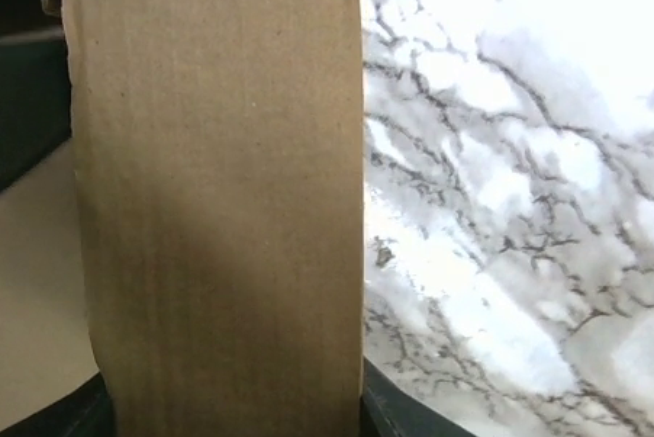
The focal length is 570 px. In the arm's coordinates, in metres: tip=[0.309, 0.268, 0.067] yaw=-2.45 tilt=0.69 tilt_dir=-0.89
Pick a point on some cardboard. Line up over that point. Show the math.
Cardboard: at (218, 50)
Spot straight below the gripper: (241, 352)
Error right in the image ≈ -0.001 m
Error up in the image ≈ 0.067 m
Image right, in the arm's axes = (cos(yaw), sin(yaw)) = (cos(-2.45), sin(-2.45)) = (-0.770, -0.638)
Image up, in the arm's axes = (-sin(yaw), cos(yaw)) = (0.638, -0.770)
Move = error right · image right + error up · image up = -0.001 · (-0.770, -0.638) + 0.067 · (0.638, -0.770) = (0.044, -0.051) m
Target = tip + move = (0.309, 0.268) + (0.044, -0.051) = (0.353, 0.217) m
Distance to move = √(0.044² + (-0.051)²) = 0.067 m
Lined up before the move (within 0.02 m)? 0.067 ≥ 0.02, so no
